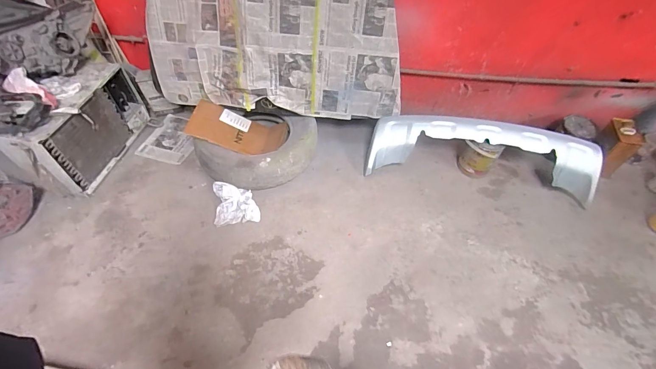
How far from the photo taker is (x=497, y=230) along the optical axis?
147.7 cm

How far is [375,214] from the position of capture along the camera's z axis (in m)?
1.515

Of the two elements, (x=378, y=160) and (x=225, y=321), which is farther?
(x=378, y=160)

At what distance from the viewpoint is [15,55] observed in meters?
1.330

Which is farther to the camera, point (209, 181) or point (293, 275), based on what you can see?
point (209, 181)

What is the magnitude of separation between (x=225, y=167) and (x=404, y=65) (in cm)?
98.0

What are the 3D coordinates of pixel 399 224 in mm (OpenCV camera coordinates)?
(316, 177, 1484)

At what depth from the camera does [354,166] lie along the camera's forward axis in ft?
5.559

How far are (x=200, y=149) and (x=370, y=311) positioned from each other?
1036 millimetres

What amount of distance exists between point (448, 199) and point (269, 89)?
0.994 meters

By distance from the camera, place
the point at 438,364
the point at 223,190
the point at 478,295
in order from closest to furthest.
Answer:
the point at 438,364 < the point at 478,295 < the point at 223,190

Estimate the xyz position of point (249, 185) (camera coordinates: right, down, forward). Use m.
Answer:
(-0.361, 0.005, 1.539)

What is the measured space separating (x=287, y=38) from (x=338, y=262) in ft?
3.243

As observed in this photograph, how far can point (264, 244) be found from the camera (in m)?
1.431

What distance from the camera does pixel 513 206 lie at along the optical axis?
1.552 metres

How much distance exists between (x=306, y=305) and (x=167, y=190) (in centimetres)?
86.8

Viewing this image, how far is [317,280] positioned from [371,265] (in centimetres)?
22.9

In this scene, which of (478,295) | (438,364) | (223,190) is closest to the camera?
(438,364)

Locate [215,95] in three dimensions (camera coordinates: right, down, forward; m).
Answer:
(-0.556, -0.441, 1.652)

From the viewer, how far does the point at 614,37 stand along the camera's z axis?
4.431 ft

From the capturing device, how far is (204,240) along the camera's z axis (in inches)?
56.54

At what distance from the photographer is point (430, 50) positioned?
1.544 m

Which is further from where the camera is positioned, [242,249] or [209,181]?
[209,181]
